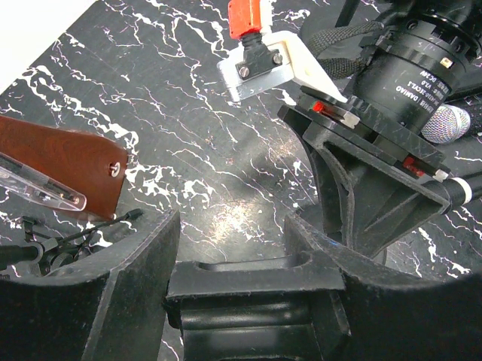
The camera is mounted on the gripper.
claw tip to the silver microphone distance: 37 cm.
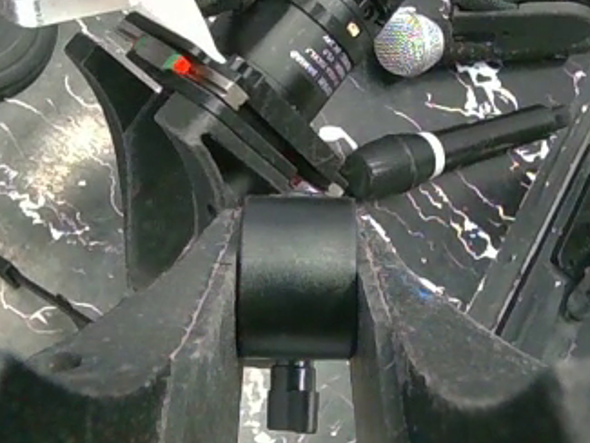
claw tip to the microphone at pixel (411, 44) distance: 42 cm.
